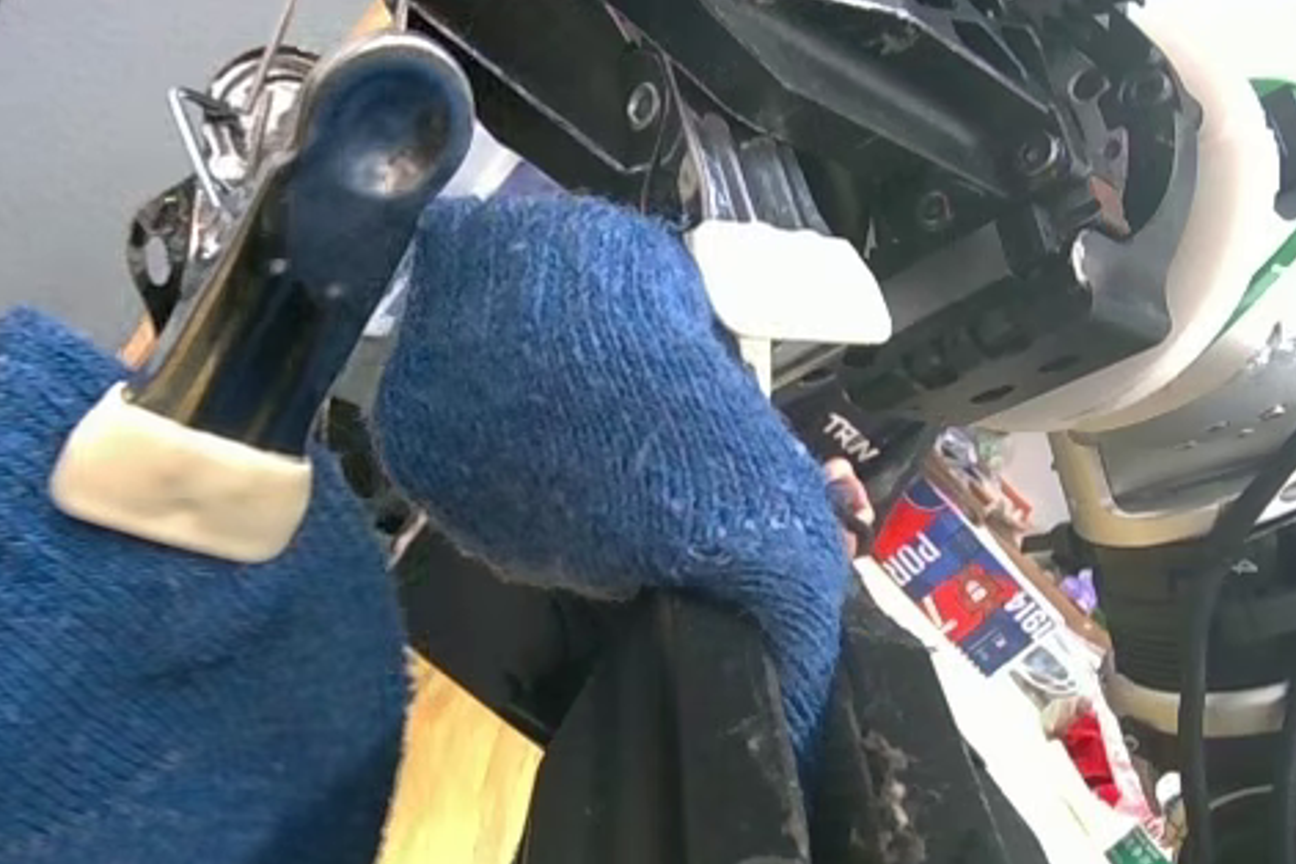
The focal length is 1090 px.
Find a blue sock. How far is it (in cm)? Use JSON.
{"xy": [573, 419], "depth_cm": 7.9}
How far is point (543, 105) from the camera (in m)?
0.118
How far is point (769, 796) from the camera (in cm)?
6.2
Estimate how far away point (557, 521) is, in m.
0.080
